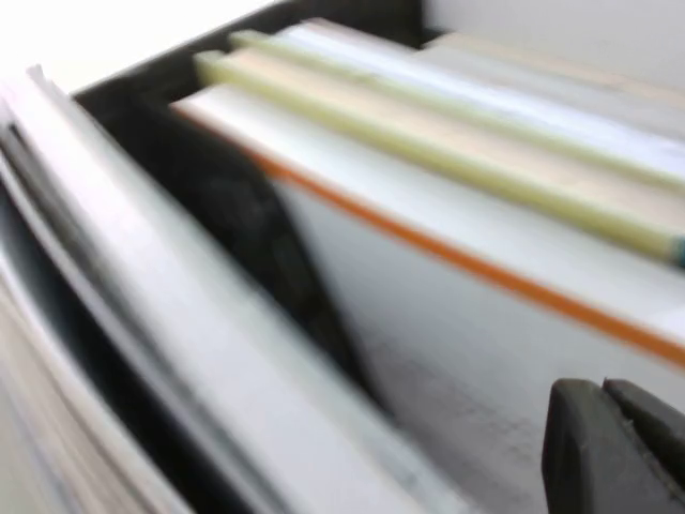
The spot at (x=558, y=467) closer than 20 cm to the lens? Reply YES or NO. YES
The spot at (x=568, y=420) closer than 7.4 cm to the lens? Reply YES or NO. NO
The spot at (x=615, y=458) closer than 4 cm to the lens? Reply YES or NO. NO
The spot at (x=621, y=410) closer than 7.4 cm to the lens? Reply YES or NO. NO
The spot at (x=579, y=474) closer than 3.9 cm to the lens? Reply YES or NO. NO
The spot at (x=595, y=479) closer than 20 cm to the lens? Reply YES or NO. YES
